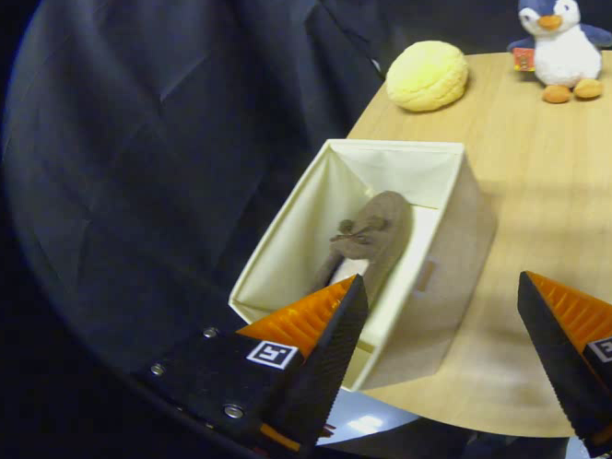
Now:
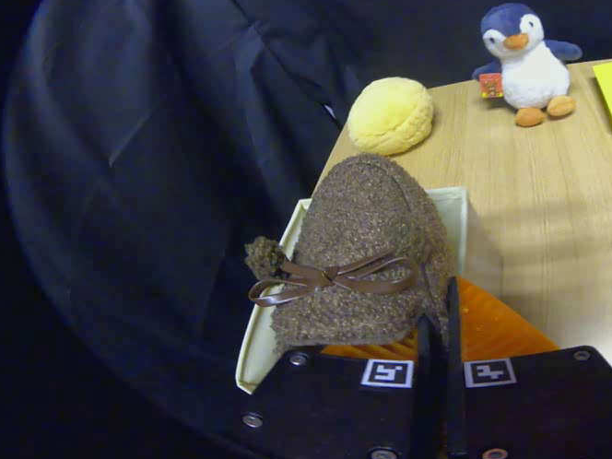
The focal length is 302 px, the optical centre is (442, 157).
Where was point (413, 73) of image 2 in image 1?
[456, 38]
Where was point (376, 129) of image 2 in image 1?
[410, 86]
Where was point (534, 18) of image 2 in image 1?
[570, 2]
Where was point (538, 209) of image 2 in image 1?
[542, 183]
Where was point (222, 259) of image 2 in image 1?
[253, 192]
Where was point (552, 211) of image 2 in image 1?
[554, 187]
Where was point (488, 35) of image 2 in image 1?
[523, 13]
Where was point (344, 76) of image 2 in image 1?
[392, 33]
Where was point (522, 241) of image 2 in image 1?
[519, 209]
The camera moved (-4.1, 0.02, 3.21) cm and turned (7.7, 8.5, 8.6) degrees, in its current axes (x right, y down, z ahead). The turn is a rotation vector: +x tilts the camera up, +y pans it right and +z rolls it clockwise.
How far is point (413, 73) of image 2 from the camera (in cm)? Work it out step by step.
In image 1: (456, 38)
Lens distortion: too large to triangulate
Estimated depth ~ 82.4 cm
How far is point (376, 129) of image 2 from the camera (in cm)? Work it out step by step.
In image 1: (410, 86)
Lens distortion: too large to triangulate
Estimated depth ~ 49.6 cm
